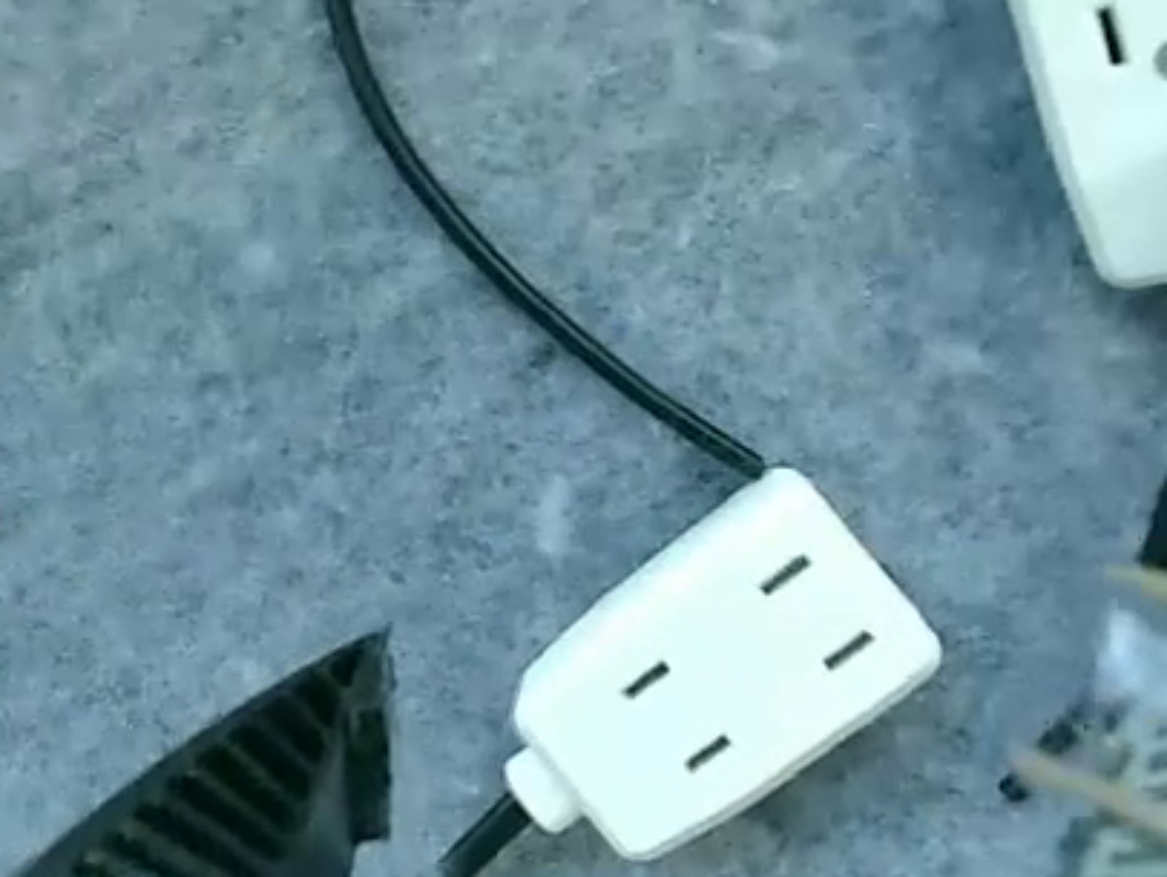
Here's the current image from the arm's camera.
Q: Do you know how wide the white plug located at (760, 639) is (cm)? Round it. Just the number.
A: 3
